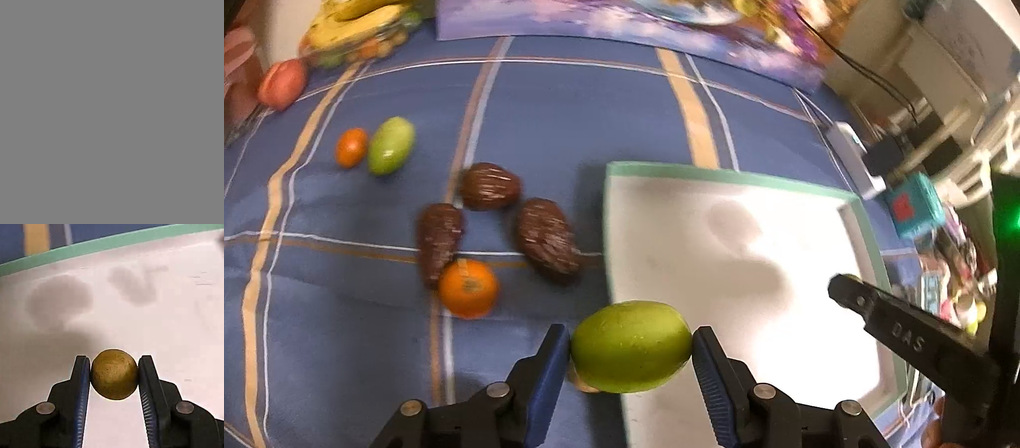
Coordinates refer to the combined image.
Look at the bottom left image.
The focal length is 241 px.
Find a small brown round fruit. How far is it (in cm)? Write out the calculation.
Pixel: (114, 375)
Edge pixels: (114, 349), (114, 400)
Span in pixels = 400 − 349 = 51 px
Actual span ≈ 2.5 cm
Depth = focal length × actual span / span in pixels = 241 × 2.5 / 51 = 11.8 cm
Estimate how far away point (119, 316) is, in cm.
19.3
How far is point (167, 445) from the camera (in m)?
0.066
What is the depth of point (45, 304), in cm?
20.2
